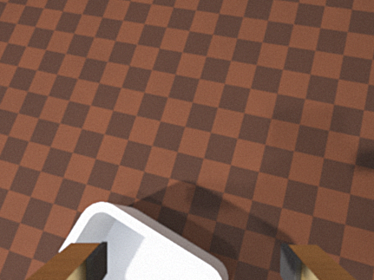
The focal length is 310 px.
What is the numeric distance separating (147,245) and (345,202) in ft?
0.522

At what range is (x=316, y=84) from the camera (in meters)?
0.260

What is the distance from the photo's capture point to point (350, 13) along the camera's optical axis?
0.273 meters

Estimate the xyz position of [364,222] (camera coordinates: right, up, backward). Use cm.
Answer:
(13.3, -6.2, -22.3)

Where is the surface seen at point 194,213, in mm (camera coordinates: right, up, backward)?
(7, -60, -249)

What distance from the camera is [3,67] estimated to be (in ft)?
1.076

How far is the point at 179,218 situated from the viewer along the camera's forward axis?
0.250 metres

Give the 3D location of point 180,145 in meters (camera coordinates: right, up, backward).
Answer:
(-0.006, -0.005, -0.268)

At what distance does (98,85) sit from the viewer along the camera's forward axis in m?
0.301

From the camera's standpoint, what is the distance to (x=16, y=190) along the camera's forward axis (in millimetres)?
285

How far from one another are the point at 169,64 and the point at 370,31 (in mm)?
181

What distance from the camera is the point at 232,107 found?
0.269 meters

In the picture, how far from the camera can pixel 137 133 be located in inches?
10.96

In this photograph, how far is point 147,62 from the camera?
0.298 metres
